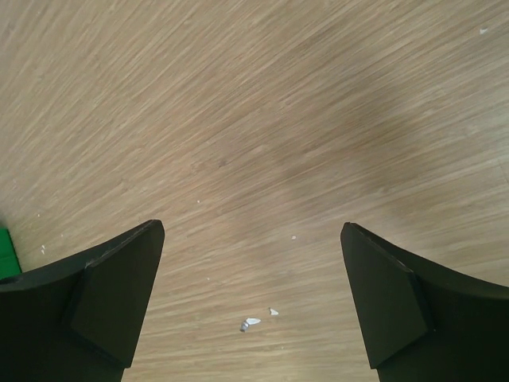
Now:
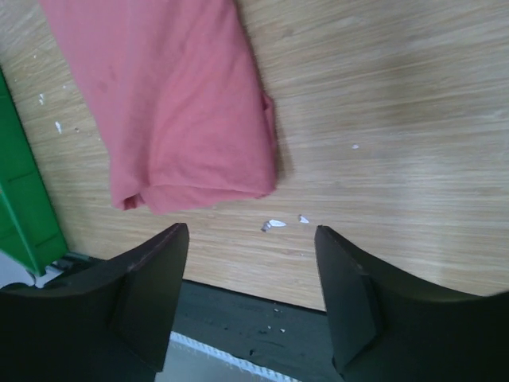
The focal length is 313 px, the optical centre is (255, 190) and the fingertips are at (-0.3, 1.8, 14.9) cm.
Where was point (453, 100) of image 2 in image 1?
[348, 187]
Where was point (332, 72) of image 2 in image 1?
[260, 185]
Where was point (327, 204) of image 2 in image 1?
[288, 293]
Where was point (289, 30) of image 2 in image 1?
[223, 162]
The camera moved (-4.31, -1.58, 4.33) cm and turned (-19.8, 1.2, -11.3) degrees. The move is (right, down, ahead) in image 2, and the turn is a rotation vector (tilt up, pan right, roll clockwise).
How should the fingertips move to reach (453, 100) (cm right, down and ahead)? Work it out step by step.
Match in image 1: (348, 187)
Lens distortion: small
Without the rotation = (348, 187) rotated by (19.8, -1.2, 11.3) degrees = (356, 94)
Disparity in x = 356 - 453 = -97 px
Pixels from centre = 356 - 255 = 101 px
Depth = (focal length * move right - pixels from centre * move ahead) / disparity = (313 * (-4.31) - 101 * 4.33) / (-97) = (-1349.03 - 437.33) / (-97) = -1786.36 / (-97) = 18.4 cm
Right of the camera: about 11.8 cm
Down from the camera: about -5.4 cm
From the fingertips = (right, down, depth) - fingertips = (11.8, -5.4, 18.4) - (-0.3, 1.8, 14.9) = (12.1, -7.2, 3.5) cm
If I closed now, would that point be between the fingertips? no
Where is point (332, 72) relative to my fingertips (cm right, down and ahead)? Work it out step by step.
Match in image 1: (260, 185)
Lens distortion: small
Without the rotation = (260, 185) rotated by (19.8, -1.2, 11.3) degrees = (266, 73)
Disparity in x = 266 - 332 = -66 px
Pixels from centre = 266 - 255 = 11 px
Depth = (focal length * move right - pixels from centre * move ahead) / disparity = (313 * (-4.31) - 11 * 4.33) / (-66) = (-1349.03 - 47.63) / (-66) = -1396.66 / (-66) = 21.2 cm
Right of the camera = (x - centre x) * depth / focal length = (332 - 255) * 21.2 / 313 = 5.2 cm
Down from the camera = (y - centre y) * depth / focal length = (72 - 190) * 21.2 / 313 = -8.0 cm
From the fingertips = (right, down, depth) - fingertips = (5.2, -8.0, 21.2) - (-0.3, 1.8, 14.9) = (5.5, -9.8, 6.3) cm
If I closed now, would that point be between the fingertips? no
